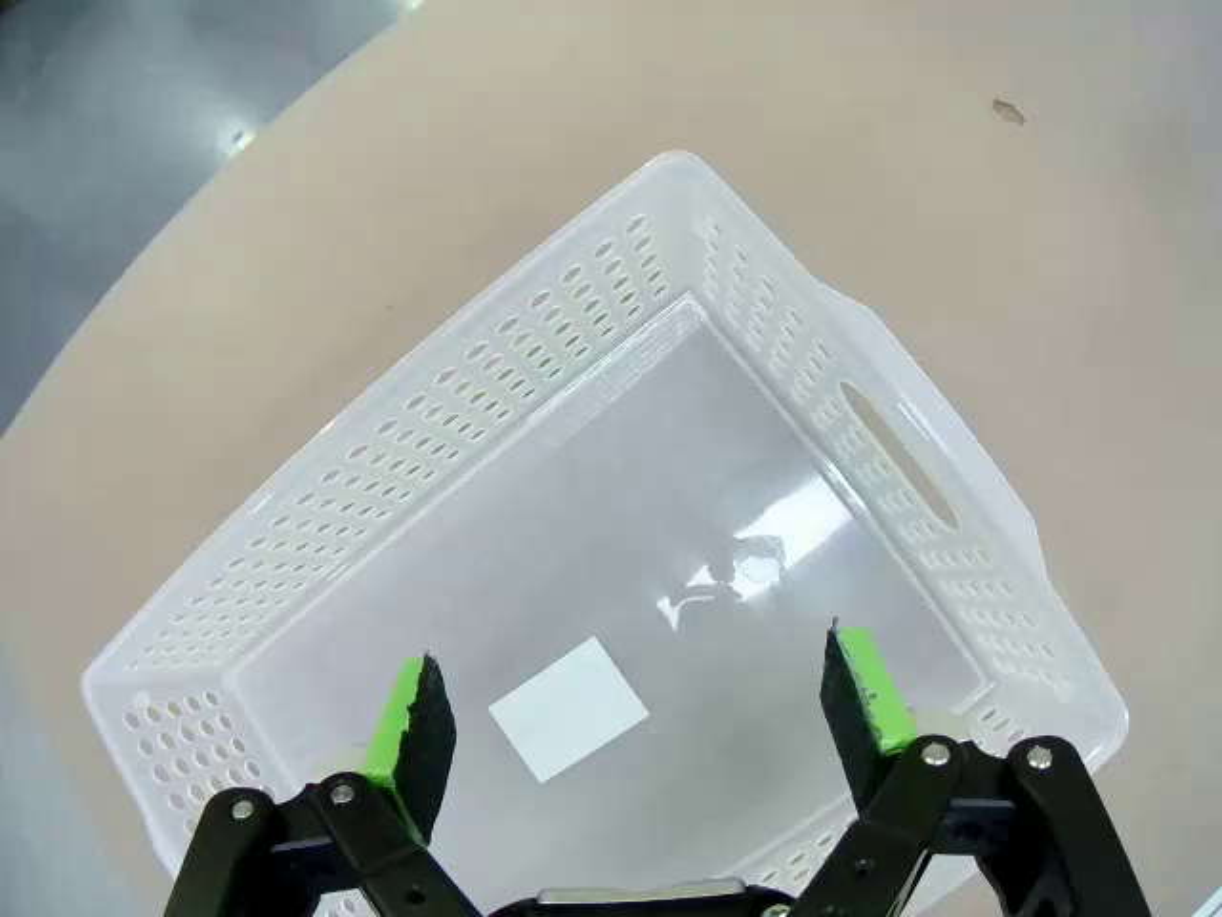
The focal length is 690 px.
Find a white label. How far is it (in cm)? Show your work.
Location: (568, 709)
Edges: (540, 670), (595, 751)
Span in pixels = √((595 - 540)² + (751 - 670)²) = 98 px
Real span ≈ 3.7 cm
Distance = focal length · real span / span in pixels = 690 · 3.7 / 98 = 26.1 cm
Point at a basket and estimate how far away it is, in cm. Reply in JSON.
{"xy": [783, 287], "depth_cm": 18.5}
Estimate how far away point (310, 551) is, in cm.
24.7
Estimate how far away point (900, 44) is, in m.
0.25
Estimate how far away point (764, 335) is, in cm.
22.3
